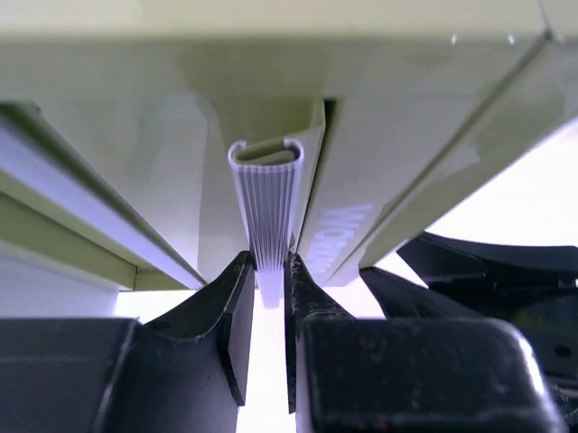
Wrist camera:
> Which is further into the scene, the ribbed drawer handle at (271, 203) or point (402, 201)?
point (402, 201)
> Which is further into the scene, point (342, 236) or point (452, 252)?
point (452, 252)
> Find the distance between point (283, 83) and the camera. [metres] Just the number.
0.062
